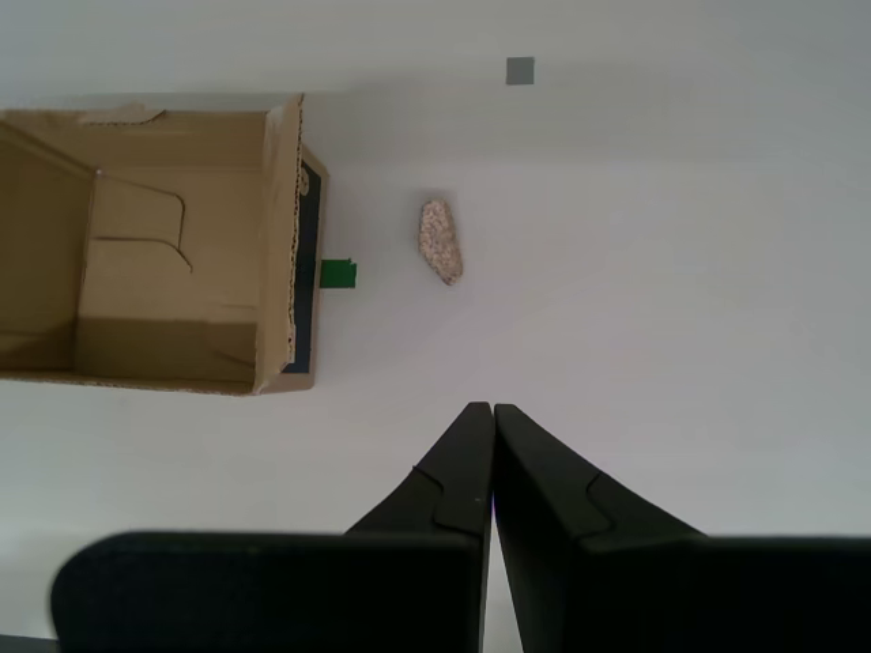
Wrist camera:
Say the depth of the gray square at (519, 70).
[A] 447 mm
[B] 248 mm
A
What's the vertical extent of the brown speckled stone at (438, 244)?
27 mm
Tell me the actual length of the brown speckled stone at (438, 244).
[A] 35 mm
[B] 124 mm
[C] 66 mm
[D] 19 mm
C
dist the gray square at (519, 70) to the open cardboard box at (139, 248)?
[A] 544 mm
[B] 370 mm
B
